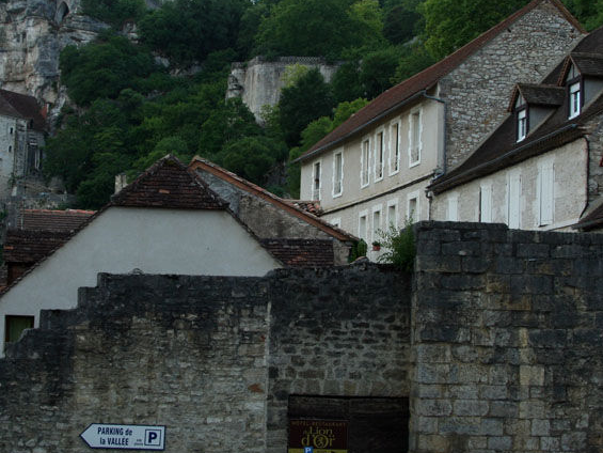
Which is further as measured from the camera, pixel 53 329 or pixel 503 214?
pixel 503 214

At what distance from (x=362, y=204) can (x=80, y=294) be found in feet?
77.5

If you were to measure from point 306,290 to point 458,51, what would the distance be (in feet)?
66.3

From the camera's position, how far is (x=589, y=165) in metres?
22.6

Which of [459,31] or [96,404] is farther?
[459,31]

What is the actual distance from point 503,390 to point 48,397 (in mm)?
5590

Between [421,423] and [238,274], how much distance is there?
5379 mm

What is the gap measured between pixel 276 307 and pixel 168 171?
487cm

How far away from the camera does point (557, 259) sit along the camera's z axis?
13.4 m

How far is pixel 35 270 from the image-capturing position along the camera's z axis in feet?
58.4

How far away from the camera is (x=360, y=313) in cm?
1425

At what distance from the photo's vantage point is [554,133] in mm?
23988

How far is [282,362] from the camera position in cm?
1419

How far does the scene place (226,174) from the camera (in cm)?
2429

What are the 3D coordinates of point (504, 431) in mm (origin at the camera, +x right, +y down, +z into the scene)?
(2410, 2431, 13324)

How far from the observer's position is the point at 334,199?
4006 cm

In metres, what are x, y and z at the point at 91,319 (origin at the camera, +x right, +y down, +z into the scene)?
(-2.65, 1.18, 13.87)

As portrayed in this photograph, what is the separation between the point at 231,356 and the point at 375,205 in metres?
22.0

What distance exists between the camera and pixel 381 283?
14200 millimetres

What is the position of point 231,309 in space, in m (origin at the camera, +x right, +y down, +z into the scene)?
(-0.90, 1.06, 14.11)

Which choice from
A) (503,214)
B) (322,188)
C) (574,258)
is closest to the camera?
(574,258)

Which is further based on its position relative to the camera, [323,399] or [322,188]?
[322,188]

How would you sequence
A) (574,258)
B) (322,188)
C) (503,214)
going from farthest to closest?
(322,188) → (503,214) → (574,258)
